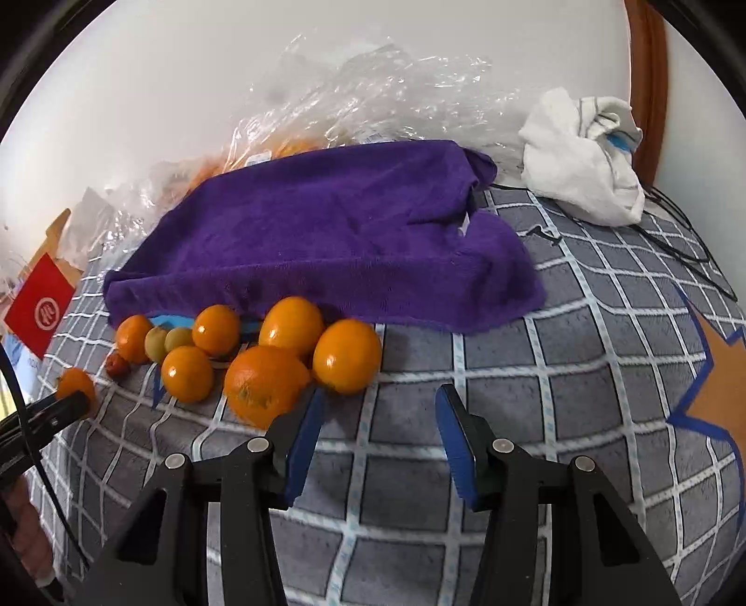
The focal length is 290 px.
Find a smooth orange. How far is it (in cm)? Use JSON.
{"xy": [348, 355], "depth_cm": 12.3}
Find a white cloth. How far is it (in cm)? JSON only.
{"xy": [583, 154], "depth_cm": 16.1}
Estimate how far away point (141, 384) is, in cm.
15.4
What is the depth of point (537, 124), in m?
0.216
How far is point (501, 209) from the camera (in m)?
0.215
